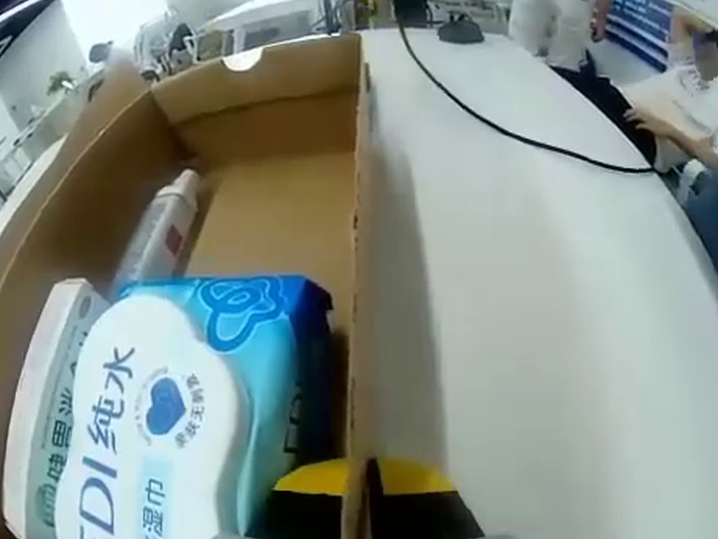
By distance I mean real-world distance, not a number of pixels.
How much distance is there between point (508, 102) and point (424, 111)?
0.333 feet

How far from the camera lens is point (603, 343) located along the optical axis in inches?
5.26

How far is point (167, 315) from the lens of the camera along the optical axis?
91mm

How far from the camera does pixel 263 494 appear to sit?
0.227 feet

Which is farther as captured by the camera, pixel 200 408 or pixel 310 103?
pixel 310 103

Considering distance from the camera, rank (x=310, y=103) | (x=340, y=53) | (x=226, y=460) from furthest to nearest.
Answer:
(x=310, y=103) > (x=340, y=53) > (x=226, y=460)

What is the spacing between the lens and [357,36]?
16.4cm

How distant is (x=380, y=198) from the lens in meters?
0.205

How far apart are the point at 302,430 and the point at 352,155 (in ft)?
0.628

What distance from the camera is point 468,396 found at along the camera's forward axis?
5.04 inches

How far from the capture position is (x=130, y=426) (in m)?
0.069

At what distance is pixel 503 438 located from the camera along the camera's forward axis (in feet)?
0.377

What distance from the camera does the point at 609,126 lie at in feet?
0.884

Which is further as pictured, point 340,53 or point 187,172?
point 187,172

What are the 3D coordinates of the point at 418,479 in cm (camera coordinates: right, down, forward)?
(1.6, 5.6, 7.5)

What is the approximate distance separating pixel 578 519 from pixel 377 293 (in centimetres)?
14.7

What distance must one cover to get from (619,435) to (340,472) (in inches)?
5.26

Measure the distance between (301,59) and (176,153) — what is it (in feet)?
0.379

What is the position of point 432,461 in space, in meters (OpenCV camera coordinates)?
(0.030, 0.076, 0.113)

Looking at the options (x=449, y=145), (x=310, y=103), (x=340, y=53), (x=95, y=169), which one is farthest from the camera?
(x=449, y=145)

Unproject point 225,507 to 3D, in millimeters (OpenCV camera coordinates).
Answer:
(-33, 56, 59)

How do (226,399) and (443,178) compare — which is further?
(443,178)

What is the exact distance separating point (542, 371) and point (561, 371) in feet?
0.035
